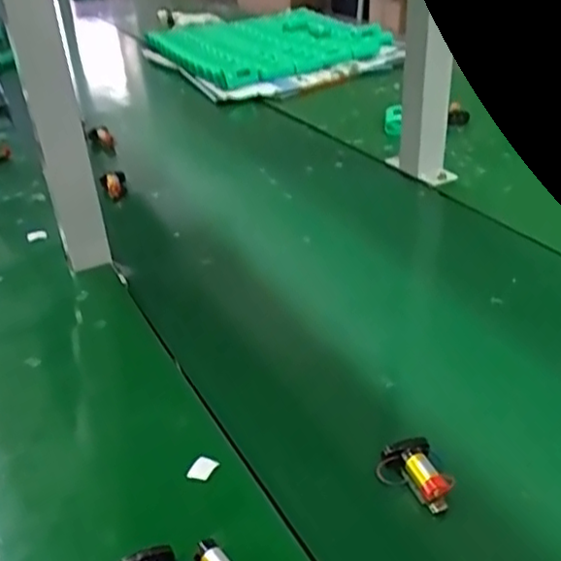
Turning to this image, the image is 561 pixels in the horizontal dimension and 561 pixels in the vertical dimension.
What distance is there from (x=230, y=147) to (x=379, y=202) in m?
0.50

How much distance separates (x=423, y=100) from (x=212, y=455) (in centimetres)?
52.7

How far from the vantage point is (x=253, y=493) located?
0.45 m

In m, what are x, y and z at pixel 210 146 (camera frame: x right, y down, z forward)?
(-0.133, -0.254, 1.280)

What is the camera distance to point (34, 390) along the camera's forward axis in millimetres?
544

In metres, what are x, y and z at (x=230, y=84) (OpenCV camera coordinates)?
(-0.092, -0.360, 1.250)

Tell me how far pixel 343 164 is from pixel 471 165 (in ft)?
0.56

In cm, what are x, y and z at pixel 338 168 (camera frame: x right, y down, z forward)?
(7.9, -15.3, 92.5)

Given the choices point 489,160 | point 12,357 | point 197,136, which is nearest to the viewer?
point 12,357

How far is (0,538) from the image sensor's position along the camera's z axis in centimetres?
40.7

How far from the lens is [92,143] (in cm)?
106.6

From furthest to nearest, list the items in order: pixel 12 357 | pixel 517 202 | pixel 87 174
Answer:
1. pixel 517 202
2. pixel 87 174
3. pixel 12 357

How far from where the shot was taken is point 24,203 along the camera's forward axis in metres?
0.85

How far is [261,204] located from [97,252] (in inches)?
7.82

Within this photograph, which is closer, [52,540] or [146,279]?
[52,540]

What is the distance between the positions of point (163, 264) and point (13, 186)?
313 mm

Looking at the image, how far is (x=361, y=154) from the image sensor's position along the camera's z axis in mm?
952

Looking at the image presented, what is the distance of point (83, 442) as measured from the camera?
499mm

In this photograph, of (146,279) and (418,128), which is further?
(418,128)

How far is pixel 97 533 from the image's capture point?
41.9 cm

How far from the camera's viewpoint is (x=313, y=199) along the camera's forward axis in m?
0.84

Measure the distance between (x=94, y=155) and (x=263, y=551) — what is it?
0.76 m

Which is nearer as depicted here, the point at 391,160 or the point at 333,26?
the point at 391,160
